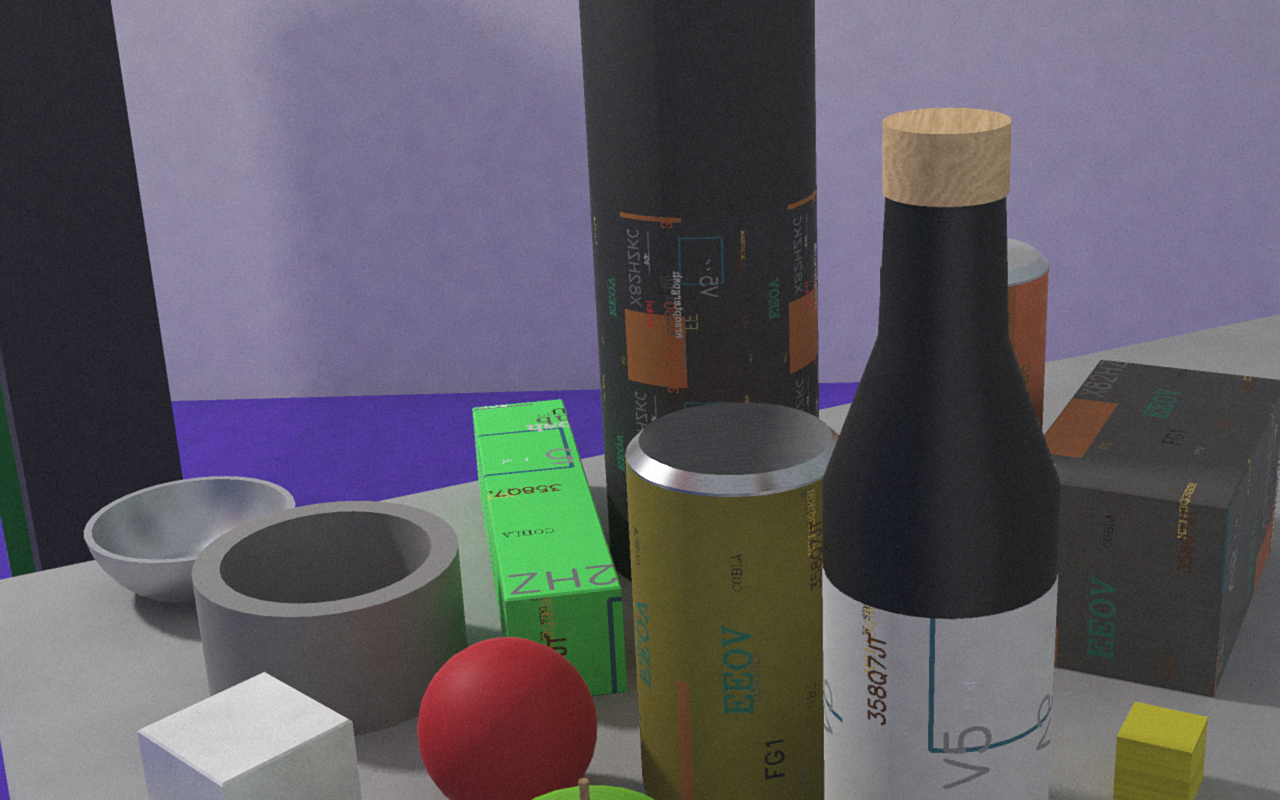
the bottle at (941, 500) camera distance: 41.3cm
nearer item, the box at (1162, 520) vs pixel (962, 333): pixel (962, 333)
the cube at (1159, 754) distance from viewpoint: 53.3cm
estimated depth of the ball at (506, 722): 52.0cm
